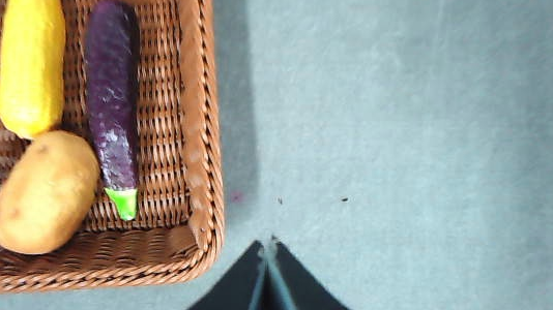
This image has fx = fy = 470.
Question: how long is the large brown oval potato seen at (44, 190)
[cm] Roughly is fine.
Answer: About 9 centimeters

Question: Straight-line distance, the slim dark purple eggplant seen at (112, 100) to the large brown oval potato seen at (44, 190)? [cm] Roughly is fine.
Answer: About 8 centimeters

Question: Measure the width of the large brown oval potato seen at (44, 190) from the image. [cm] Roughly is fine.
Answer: About 6 centimeters

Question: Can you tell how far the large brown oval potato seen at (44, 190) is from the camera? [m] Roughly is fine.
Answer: About 0.31 meters

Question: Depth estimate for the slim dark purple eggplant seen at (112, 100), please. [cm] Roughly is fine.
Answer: About 34 centimeters

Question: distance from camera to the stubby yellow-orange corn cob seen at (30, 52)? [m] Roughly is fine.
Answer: About 0.34 meters

